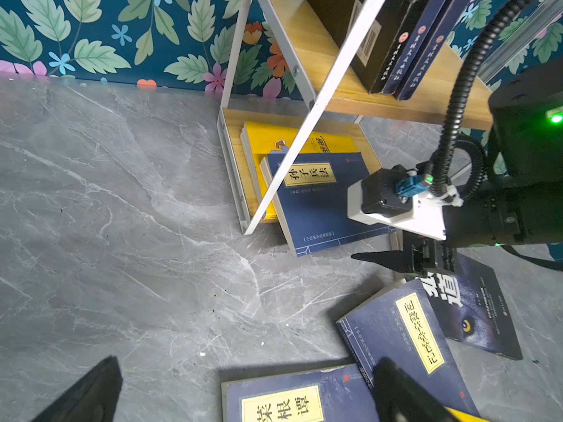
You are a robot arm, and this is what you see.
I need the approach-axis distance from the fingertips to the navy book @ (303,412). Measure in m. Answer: Approx. 0.095 m
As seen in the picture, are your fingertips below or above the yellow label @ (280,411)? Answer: Above
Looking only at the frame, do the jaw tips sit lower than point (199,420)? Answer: No
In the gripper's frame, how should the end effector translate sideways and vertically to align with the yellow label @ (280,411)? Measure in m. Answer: Right 0.030 m / down 0.188 m
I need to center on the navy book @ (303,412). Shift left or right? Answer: Right
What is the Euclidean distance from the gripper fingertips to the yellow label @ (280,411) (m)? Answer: Approx. 0.211 m
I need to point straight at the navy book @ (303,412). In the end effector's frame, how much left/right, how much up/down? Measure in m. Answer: Right 0.055 m / down 0.198 m
